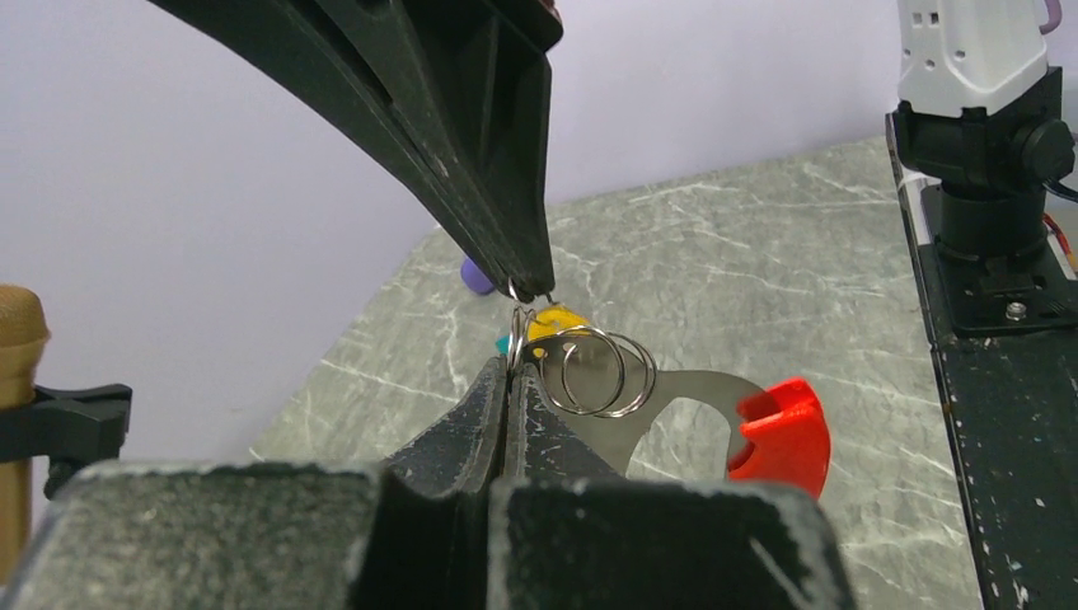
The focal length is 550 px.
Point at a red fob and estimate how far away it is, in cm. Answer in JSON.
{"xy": [782, 432], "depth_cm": 15.0}
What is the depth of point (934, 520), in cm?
31.2
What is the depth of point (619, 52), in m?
0.71
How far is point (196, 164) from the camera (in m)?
0.65
